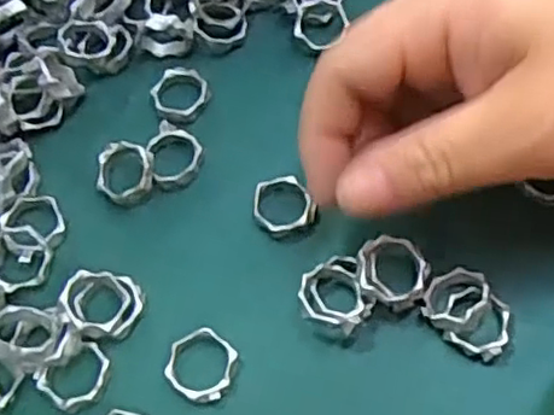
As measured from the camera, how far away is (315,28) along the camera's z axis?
0.296 m

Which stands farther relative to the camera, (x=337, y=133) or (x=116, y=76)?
(x=116, y=76)

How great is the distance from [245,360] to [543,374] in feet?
0.304

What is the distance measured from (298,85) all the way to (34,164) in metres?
0.101

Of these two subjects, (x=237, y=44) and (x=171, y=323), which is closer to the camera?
(x=171, y=323)

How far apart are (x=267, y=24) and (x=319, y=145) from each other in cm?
9.6

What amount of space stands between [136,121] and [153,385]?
0.100 meters

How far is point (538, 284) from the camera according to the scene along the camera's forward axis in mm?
242

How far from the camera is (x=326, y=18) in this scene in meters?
0.293

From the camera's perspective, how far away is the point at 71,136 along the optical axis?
278mm

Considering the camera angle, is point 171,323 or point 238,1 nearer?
point 171,323

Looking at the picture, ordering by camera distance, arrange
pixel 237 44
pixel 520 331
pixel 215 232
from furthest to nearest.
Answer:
1. pixel 237 44
2. pixel 215 232
3. pixel 520 331

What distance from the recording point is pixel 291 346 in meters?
0.238

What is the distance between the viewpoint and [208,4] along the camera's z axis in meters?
0.293

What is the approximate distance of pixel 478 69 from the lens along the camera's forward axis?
20.0 centimetres

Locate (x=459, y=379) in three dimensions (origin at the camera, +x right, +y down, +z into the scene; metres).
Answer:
(0.056, 0.053, 0.230)

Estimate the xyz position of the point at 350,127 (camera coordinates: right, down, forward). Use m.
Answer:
(0.022, -0.024, 0.219)

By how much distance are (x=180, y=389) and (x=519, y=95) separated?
5.12 inches

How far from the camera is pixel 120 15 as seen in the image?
0.970ft

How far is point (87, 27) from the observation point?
292 millimetres

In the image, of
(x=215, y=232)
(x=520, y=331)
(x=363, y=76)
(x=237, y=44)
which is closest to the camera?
(x=363, y=76)

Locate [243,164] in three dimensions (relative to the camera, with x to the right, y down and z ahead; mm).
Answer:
(-12, -15, 269)

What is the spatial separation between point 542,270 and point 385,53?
0.095 metres
